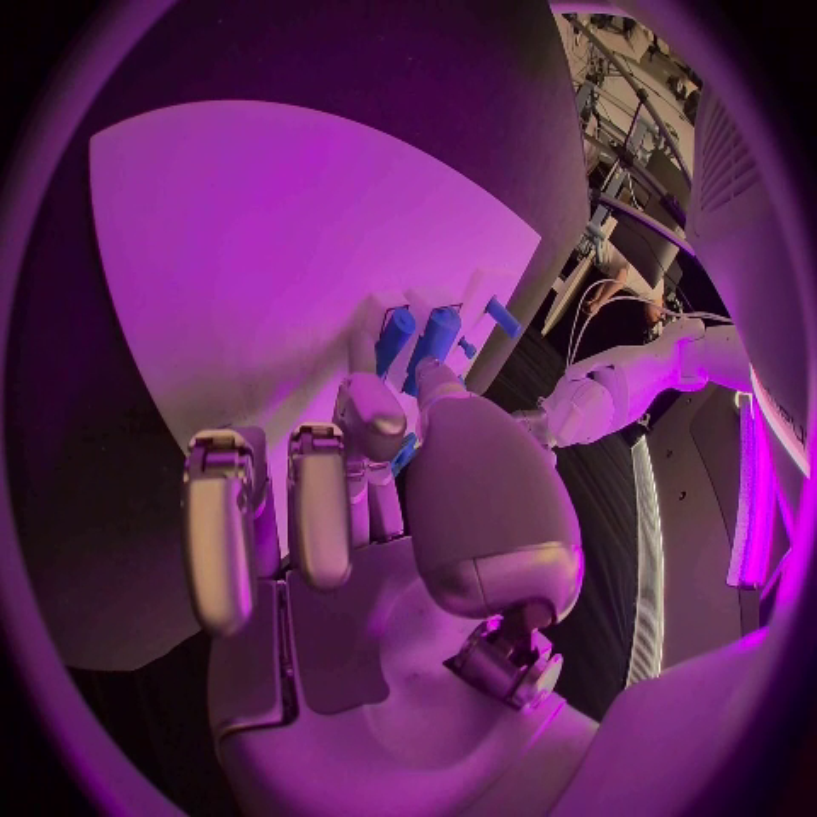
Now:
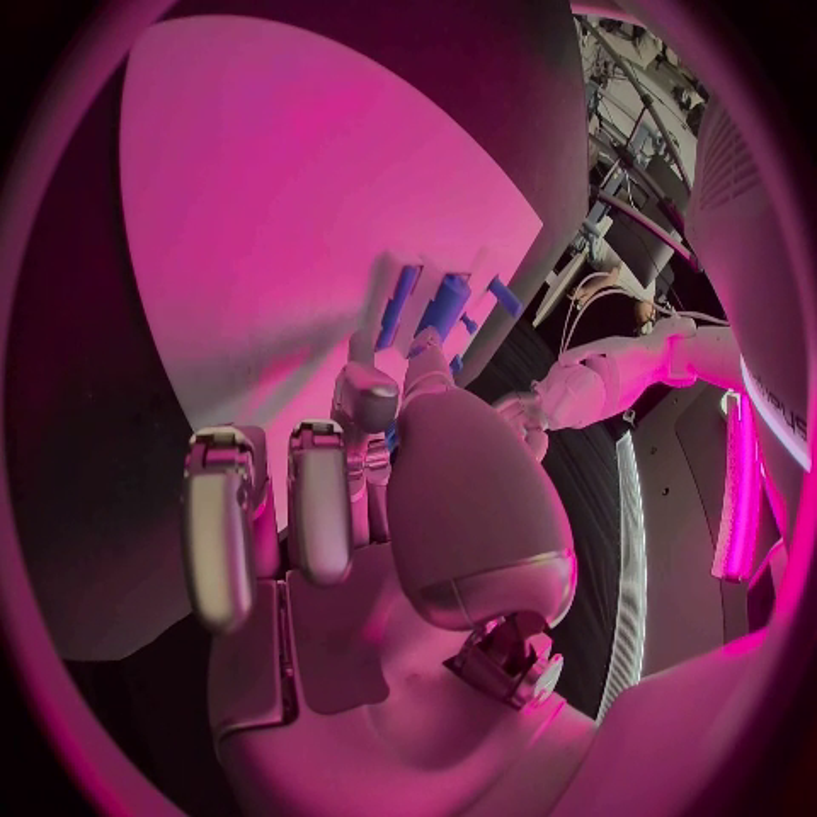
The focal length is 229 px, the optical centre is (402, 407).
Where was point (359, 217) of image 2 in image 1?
[340, 268]
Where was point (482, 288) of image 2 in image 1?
[479, 311]
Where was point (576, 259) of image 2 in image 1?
[582, 263]
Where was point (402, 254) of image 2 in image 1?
[387, 296]
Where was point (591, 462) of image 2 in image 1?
[605, 469]
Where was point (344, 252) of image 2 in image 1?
[328, 303]
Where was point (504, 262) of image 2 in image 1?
[502, 282]
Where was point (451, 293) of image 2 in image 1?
[440, 328]
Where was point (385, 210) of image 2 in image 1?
[365, 257]
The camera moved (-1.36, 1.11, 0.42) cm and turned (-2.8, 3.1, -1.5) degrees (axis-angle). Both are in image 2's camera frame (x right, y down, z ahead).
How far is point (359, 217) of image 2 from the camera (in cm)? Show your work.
In image 1: (340, 268)
Lens distortion: too large to triangulate
Depth by eye ~ 8.7 cm
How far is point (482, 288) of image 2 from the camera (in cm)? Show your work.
In image 1: (479, 311)
Lens distortion: too large to triangulate
Depth by eye ~ 23.9 cm
